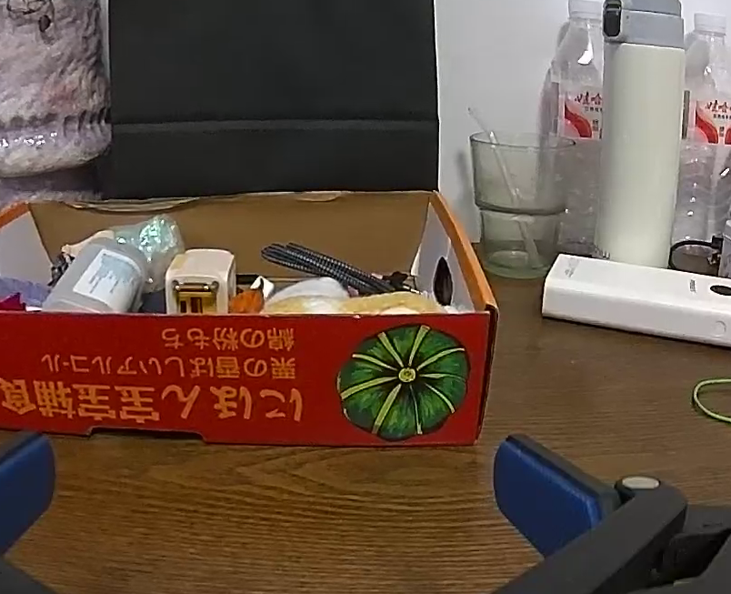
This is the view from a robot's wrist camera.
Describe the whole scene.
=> A wooden tabletop holds an open box of assorted small things, its printed front facing the camera upside down. To the right are a clear glass with a stick in it, a pale flask, clear plastic bottles with red and white labels and a white device lying flat. A black panel and a white wall are behind, and blue-padded gripper fingers reach in from the bottom corners.
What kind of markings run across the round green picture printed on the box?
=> Pale yellow-green lines spread out from its centre to the edge, like the ribs of a pumpkin.
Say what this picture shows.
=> An open red cardboard box full of small items sits on a wooden table, with bottles, a glass and a white device nearby and dark gripper fingers at the bottom edge.
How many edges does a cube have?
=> Twelve edges
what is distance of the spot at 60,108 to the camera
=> 489 mm
